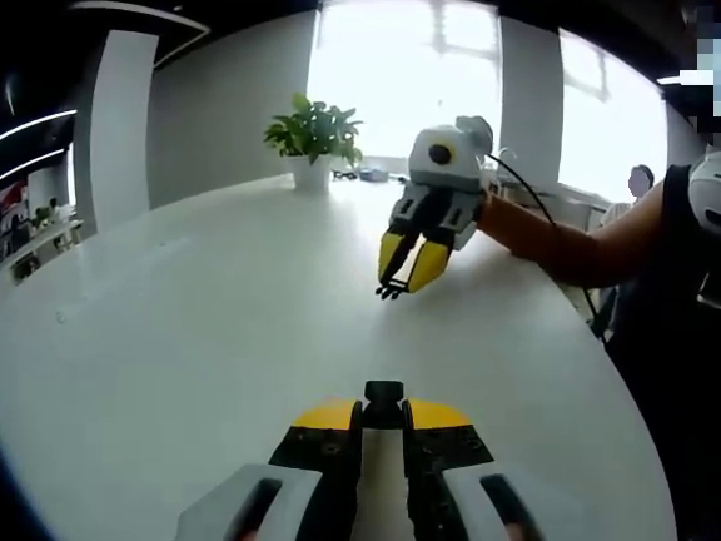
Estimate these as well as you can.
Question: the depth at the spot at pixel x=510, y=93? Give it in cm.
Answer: I'd say 165 cm.

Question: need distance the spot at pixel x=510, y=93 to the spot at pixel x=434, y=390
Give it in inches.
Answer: ~100 in

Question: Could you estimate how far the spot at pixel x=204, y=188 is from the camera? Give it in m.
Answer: Around 2.47 m.

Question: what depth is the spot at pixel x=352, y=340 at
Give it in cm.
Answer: The spot at pixel x=352, y=340 sits about 19 cm away.

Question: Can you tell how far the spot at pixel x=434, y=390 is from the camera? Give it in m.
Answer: Looks like 0.15 m.

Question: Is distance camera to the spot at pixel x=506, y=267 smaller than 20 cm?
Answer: Nope.

